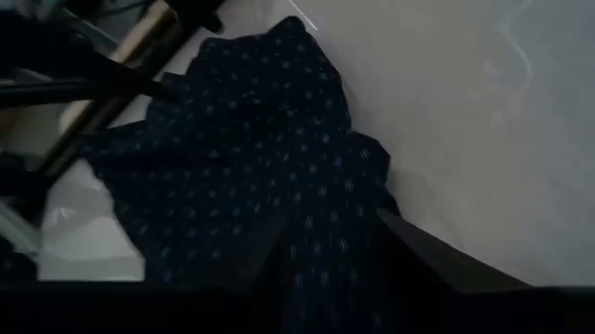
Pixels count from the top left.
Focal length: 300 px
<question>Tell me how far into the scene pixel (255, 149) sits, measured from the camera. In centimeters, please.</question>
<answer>21.4 centimeters from the camera.</answer>
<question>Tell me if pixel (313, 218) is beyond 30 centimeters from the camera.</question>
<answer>Nope.</answer>
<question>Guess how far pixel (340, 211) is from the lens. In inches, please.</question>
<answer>It's roughly 6.3 inches from the lens.</answer>
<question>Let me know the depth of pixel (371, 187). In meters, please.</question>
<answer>0.159 meters.</answer>
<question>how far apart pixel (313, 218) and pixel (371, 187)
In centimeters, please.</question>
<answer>Roughly 3.6 centimeters in a straight line.</answer>
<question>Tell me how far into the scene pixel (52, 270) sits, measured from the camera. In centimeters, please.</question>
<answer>Depth: 36.8 centimeters.</answer>
